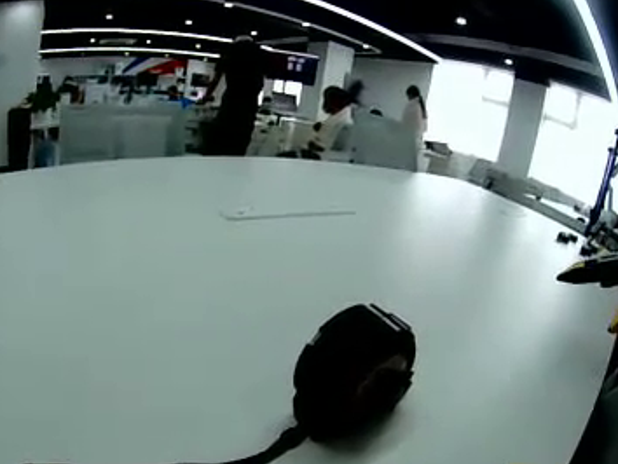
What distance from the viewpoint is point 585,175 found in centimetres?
450.5

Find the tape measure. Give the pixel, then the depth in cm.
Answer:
(353, 368), 21.0 cm

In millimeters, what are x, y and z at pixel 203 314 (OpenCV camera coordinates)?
(-102, 78, 341)

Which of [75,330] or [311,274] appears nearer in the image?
[75,330]

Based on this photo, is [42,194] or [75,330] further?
[42,194]

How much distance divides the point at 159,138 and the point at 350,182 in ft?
2.318

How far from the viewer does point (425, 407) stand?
269 mm

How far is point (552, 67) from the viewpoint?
472.1cm

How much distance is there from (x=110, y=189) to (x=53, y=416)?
24.03 inches

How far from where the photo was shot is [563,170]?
4814mm

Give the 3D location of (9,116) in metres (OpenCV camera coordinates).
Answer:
(-3.905, -1.779, 3.588)

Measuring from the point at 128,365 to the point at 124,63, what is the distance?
717.7 cm

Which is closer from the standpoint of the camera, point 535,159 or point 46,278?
point 46,278

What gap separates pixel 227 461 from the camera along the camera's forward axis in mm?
192

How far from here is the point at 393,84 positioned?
274.89 inches

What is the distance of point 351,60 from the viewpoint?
23.531ft

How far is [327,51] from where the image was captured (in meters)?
6.768

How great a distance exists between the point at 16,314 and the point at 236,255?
0.286 meters
